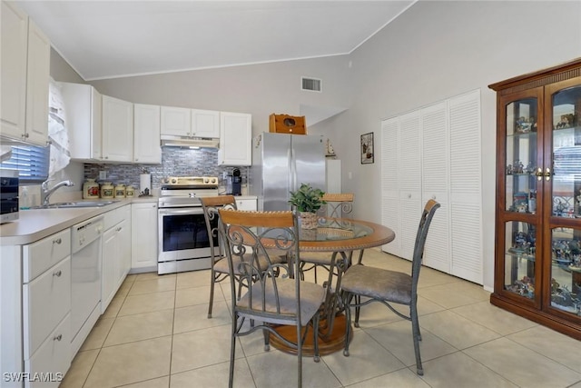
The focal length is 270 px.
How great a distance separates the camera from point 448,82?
123 inches

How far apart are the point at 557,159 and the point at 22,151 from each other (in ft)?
13.9

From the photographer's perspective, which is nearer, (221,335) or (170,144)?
(221,335)

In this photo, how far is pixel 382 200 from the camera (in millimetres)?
4172

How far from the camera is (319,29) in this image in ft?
12.3

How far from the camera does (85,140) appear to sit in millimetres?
2863

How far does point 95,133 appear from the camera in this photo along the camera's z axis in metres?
2.94

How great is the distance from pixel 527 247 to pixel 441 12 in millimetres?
2770

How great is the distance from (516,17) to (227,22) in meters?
2.84

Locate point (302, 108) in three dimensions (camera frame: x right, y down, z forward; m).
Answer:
(0.22, -1.53, 4.83)

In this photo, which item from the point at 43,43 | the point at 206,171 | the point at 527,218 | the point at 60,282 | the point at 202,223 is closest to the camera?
the point at 60,282

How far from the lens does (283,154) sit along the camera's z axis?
3801 mm

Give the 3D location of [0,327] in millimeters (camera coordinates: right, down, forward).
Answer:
(-1129, 519, 1050)

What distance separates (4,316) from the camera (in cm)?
106

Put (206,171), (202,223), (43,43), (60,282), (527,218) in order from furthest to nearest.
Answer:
(206,171), (202,223), (527,218), (43,43), (60,282)

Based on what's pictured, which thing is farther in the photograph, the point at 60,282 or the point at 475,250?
the point at 475,250

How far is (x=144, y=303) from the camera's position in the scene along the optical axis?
8.05 ft

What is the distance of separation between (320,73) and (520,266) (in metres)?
3.95

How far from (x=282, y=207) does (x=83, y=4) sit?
2.83 meters

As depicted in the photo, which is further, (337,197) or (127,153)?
(127,153)

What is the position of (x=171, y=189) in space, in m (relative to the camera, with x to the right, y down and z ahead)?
(-1.57, -0.06, 3.55)

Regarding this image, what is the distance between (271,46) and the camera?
3904 millimetres

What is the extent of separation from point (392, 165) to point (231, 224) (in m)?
3.25
